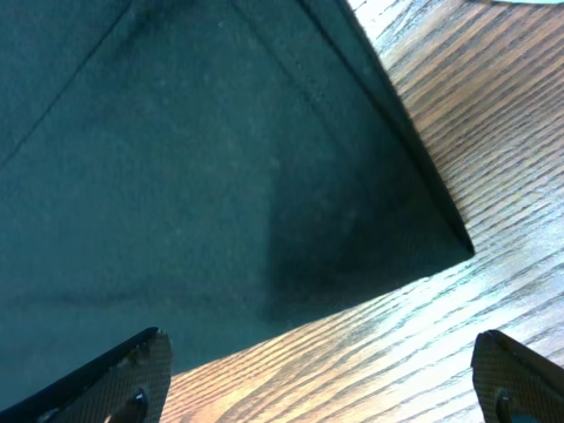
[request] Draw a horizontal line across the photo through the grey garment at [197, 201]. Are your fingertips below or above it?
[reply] Below.
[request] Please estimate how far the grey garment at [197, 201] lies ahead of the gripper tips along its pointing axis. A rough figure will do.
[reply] 7 centimetres.
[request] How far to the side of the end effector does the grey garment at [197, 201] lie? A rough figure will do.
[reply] Left: 5 centimetres.
